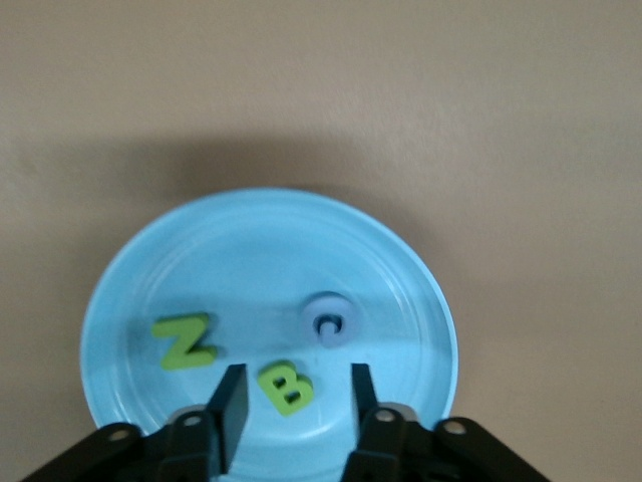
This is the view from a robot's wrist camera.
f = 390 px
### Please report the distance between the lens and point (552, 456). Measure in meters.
0.251 m.

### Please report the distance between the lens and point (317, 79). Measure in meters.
0.201 m.

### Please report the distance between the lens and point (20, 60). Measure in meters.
0.195 m.

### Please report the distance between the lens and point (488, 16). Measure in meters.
0.197 m.

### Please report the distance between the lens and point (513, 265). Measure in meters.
0.224 m.

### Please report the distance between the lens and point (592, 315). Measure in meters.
0.232 m.

